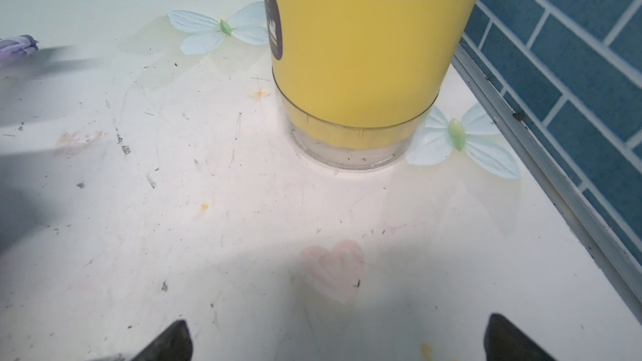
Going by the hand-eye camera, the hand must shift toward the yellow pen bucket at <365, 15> up.
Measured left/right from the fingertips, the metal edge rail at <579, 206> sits 19 centimeters to the right.
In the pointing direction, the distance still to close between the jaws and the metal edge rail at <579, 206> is 13 centimeters.
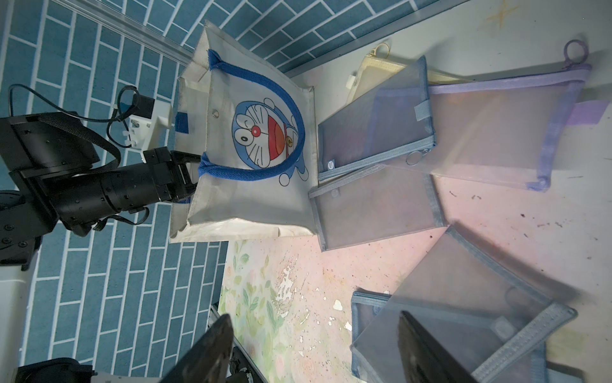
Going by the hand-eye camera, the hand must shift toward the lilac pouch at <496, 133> up.
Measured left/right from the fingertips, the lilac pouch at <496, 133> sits 22 centimeters to the right.
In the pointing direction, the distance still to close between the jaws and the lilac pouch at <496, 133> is 20 centimeters.
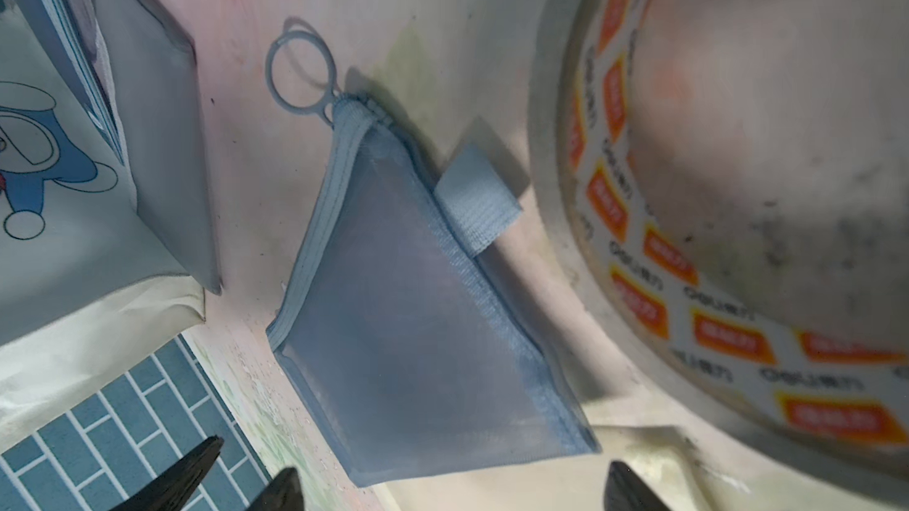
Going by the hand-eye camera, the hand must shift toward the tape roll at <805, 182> up.
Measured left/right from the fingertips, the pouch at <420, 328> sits 1 centimeter to the left.
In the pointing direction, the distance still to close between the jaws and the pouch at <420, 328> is 7 centimeters.
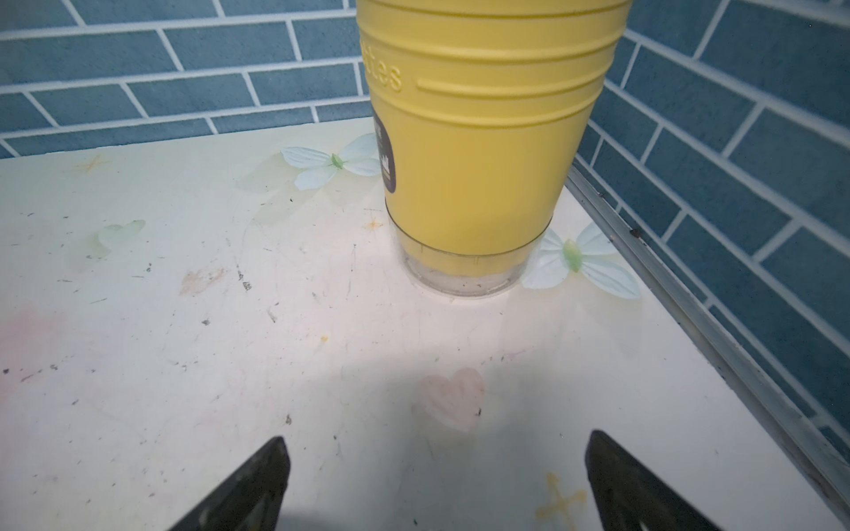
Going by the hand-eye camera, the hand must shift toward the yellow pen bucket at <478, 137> up.
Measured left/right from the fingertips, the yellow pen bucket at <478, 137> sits 2 centimeters to the right.
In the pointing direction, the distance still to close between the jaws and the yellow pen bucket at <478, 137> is 7 centimeters.
